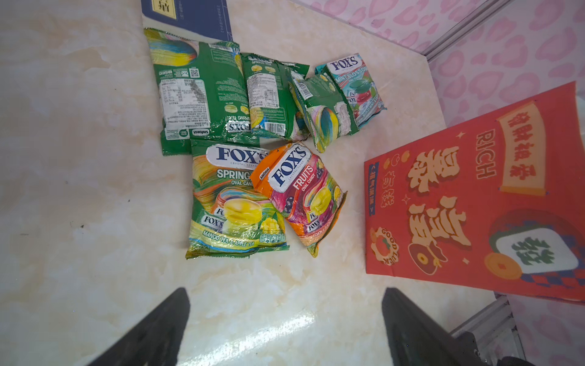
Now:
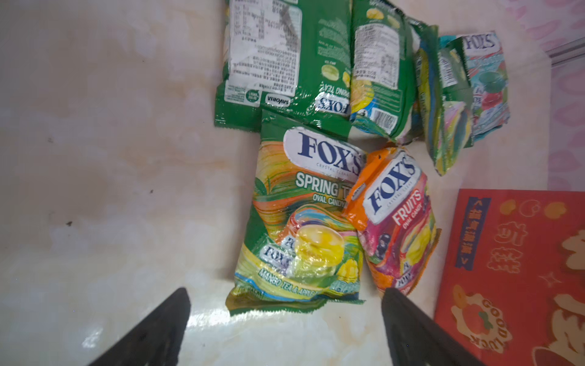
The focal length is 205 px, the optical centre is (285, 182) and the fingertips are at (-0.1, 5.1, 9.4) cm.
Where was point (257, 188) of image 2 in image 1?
[194, 185]
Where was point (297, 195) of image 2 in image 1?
[220, 183]
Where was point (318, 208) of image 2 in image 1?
[237, 188]
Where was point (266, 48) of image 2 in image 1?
[185, 105]
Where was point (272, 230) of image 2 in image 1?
[206, 206]
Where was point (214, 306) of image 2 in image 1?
[181, 265]
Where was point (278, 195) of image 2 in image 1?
[207, 185]
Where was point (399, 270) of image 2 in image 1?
[307, 219]
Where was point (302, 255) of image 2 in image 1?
[230, 218]
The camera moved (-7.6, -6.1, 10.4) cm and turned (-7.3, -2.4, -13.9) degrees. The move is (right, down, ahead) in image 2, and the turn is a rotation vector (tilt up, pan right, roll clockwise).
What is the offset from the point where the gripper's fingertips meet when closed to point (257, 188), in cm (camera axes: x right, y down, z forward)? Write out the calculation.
Same point in image 1: (194, 185)
Lens distortion: small
Corrected for the turn = (194, 185) rotated by (7.3, 2.4, 13.9) degrees = (208, 138)
Parallax in y = 138 − 188 = -50 px
Pixels from centre = 138 − 182 = -44 px
Depth = (focal length × move down − pixels from centre × move ahead) ÷ parallax = (205 × (-6.1) − (-44) × 10.4) ÷ (-50) = (-1250.5 − (-457.6)) ÷ (-50) = -792.9 ÷ (-50) = 15.9 cm
Right of the camera = (x − centre x) × depth ÷ focal length = (257 − 285) × 15.9 ÷ 205 = -2.2 cm
Down from the camera = (y − centre y) × depth ÷ focal length = (188 − 182) × 15.9 ÷ 205 = 0.5 cm
From the fingertips = (right, down, depth) − fingertips = (-2.2, 0.5, 15.9) − (-0.1, 5.1, 9.4) = (-2.1, -4.6, 6.5) cm
Would the fingertips close on that exact spot? no
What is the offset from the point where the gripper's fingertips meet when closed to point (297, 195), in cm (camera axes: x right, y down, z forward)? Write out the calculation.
Same point in image 1: (220, 183)
Lens distortion: small
Corrected for the turn = (220, 183) rotated by (7.3, 2.4, 13.9) degrees = (233, 142)
Parallax in x = 233 − 297 = -64 px
Pixels from centre = 233 − 285 = -52 px
Depth = (focal length × move right − pixels from centre × move ahead) ÷ parallax = (205 × (-7.6) − (-52) × 10.4) ÷ (-64) = (-1558 − (-540.8)) ÷ (-64) = -1017.2 ÷ (-64) = 15.9 cm
Right of the camera = (x − centre x) × depth ÷ focal length = (297 − 285) × 15.9 ÷ 205 = 0.9 cm
Down from the camera = (y − centre y) × depth ÷ focal length = (195 − 182) × 15.9 ÷ 205 = 1.0 cm
From the fingertips = (right, down, depth) − fingertips = (0.9, 1.0, 15.9) − (-0.1, 5.1, 9.4) = (1.0, -4.1, 6.5) cm
Would the fingertips close on that exact spot? no
